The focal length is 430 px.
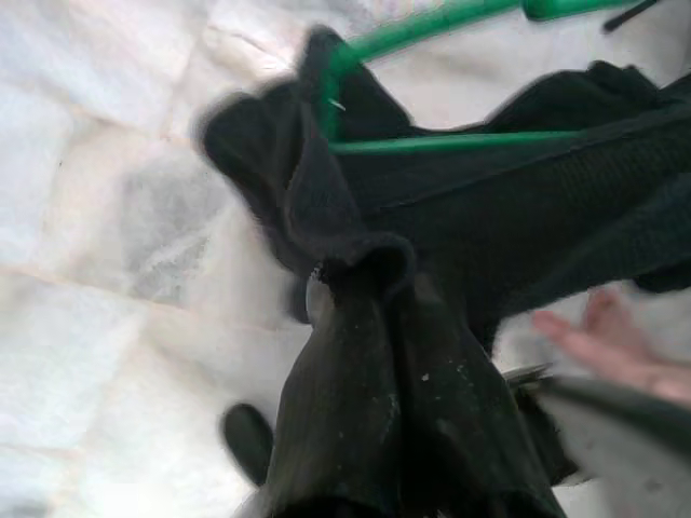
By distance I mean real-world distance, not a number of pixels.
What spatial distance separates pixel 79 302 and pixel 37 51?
1.209ft

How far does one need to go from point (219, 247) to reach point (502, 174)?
1.909 ft

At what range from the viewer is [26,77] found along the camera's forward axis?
61.0 cm

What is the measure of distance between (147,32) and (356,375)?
0.766 metres

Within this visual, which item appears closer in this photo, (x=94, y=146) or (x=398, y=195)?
(x=398, y=195)

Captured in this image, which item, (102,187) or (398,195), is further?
(102,187)

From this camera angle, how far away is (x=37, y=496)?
55.6 cm

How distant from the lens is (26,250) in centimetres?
58.8

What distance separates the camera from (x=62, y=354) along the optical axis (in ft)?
1.933

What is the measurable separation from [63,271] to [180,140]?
0.816 ft

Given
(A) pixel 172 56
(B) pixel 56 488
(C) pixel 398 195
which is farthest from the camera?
(A) pixel 172 56

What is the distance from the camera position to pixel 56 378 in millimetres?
586

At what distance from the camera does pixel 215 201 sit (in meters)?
0.652

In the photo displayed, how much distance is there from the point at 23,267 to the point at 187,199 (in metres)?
0.234

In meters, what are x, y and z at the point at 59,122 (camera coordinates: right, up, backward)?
(-0.408, 0.203, -0.614)

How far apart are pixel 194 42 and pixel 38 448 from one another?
621 mm

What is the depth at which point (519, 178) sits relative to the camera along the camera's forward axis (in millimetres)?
111

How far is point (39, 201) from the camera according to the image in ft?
1.962

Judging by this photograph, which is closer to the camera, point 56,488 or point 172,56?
point 56,488

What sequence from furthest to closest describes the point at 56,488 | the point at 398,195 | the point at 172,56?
the point at 172,56
the point at 56,488
the point at 398,195

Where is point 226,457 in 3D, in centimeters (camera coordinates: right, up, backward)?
(-16.7, -27.2, -60.9)

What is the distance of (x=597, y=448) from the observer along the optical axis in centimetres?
29.1

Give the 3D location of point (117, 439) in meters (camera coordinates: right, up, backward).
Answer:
(-0.308, -0.237, -0.582)
